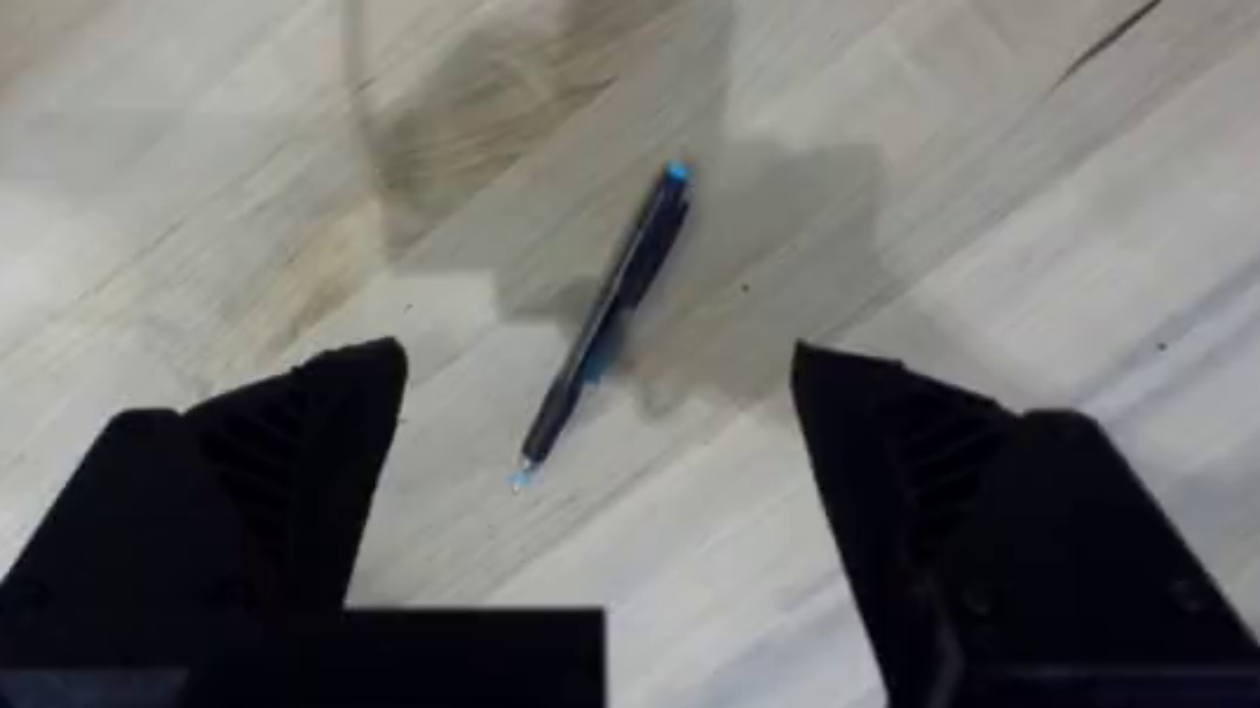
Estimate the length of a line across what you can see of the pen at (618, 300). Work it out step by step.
Physical size ≈ 13.9 cm
Edges: (533, 472), (686, 166)
Apparent size = sqrt((686 - 533)^2 + (472 - 166)^2) = 342 px
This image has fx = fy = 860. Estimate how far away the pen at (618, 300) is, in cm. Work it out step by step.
Depth = focal length * physical size / apparent size = 860 * 13.9 / 342 = 35.0 cm
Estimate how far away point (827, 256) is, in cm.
33.8
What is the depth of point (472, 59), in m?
0.32
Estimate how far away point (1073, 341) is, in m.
0.35
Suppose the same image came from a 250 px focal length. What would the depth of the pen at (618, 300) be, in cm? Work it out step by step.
Depth = focal length * physical size / apparent size = 250 * 13.9 / 342 = 10.2 cm
